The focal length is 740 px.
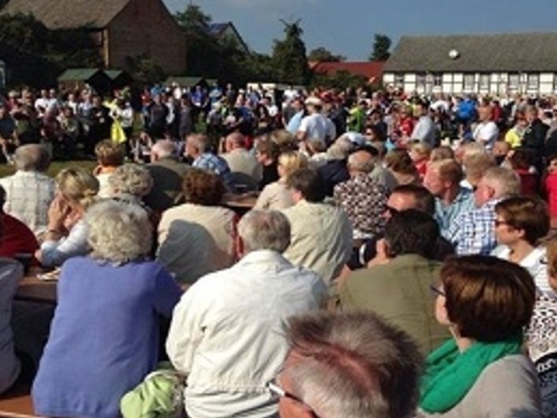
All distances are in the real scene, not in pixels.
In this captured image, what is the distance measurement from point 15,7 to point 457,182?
59866 mm

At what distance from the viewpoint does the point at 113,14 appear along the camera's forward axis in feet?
175

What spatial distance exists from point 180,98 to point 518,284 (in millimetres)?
18842

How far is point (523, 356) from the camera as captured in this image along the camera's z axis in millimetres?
2283

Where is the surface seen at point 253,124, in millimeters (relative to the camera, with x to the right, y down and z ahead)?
(-712, -2439, 21684)

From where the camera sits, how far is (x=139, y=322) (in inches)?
138

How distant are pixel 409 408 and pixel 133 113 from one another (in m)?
19.8

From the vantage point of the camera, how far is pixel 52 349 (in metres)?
3.55

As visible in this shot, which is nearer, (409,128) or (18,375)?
(18,375)

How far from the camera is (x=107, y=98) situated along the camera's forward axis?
24545 millimetres

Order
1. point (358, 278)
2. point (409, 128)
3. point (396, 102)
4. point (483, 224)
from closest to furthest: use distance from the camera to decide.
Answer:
point (358, 278)
point (483, 224)
point (409, 128)
point (396, 102)

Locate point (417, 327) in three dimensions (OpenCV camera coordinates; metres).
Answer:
(0.62, 0.52, 3.24)

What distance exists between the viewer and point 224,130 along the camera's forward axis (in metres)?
22.2

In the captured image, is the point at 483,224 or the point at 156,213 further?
the point at 156,213

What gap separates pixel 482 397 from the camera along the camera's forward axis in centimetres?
219

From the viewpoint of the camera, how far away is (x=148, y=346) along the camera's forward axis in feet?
11.6

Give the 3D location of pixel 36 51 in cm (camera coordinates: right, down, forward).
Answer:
(-1450, -945, 4600)

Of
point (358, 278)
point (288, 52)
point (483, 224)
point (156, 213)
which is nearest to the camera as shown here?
point (358, 278)

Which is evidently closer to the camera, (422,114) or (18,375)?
(18,375)

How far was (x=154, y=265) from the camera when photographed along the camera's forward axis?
11.8 ft

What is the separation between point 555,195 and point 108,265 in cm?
535

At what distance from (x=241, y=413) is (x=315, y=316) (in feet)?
5.27

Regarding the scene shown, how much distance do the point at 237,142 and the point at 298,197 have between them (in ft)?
14.2
